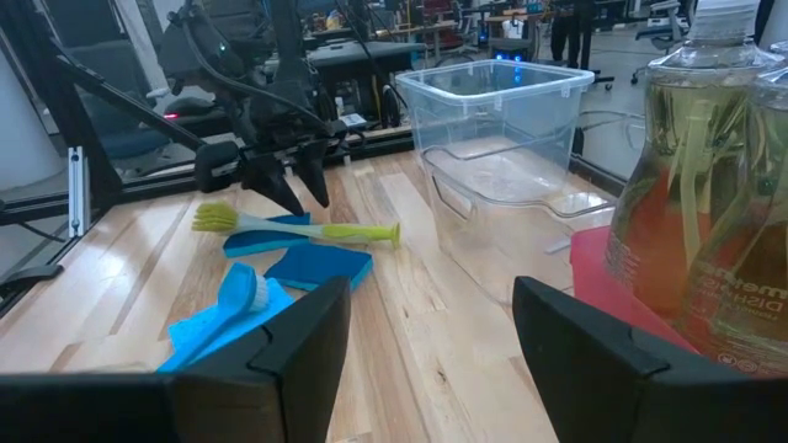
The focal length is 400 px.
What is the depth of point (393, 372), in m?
0.29
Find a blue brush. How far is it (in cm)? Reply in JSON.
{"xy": [241, 289], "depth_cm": 36.0}
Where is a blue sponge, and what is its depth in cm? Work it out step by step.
Pixel: (313, 262)
Edges: (272, 267), (371, 267)
Apparent size = 371 - 272 = 99 px
True size ≈ 11.1 cm
Distance = focal length * true size / apparent size = 400 * 11.1 / 99 = 44.8 cm
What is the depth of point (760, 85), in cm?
19.5
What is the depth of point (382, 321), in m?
0.35
